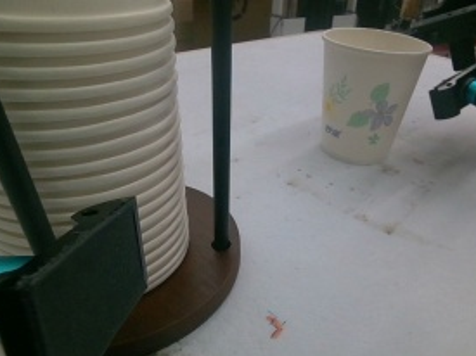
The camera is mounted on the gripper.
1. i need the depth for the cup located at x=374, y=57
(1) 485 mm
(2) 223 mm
2
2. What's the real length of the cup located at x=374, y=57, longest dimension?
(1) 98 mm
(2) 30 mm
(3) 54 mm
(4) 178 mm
1
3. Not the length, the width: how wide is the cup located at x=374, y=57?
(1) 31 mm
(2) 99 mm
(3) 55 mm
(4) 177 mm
3
